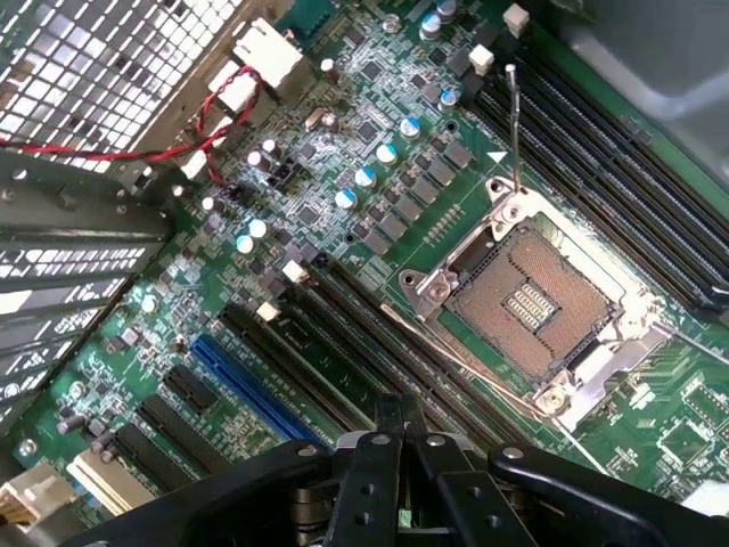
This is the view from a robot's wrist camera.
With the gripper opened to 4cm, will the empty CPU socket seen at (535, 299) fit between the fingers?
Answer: No
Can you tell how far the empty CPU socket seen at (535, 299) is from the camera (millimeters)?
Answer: 197
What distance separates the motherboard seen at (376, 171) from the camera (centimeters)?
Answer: 20.0
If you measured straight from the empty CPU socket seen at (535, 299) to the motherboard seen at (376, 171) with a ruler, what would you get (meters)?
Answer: 0.090
